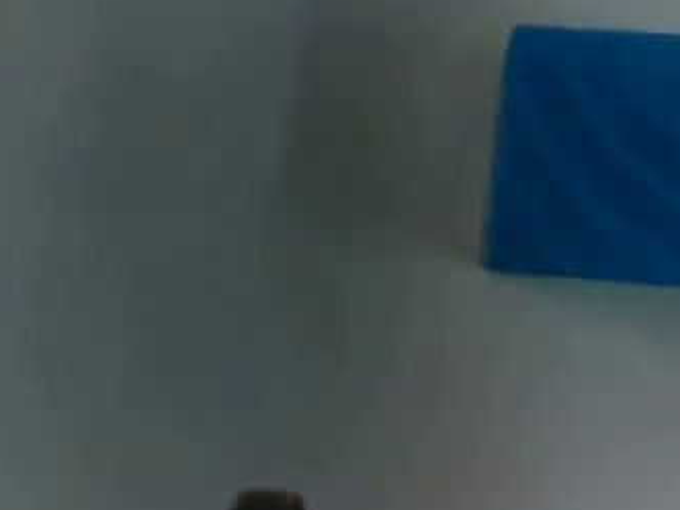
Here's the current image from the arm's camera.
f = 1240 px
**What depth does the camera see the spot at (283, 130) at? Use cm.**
30.6

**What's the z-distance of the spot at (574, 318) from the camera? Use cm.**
30.0

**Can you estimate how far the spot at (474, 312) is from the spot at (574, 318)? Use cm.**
2.4

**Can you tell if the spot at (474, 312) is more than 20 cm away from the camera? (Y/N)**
Y

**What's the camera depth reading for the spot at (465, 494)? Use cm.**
30.0

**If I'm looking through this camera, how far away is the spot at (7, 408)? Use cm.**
30.8

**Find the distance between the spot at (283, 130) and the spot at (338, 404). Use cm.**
6.9

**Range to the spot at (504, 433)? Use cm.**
30.0

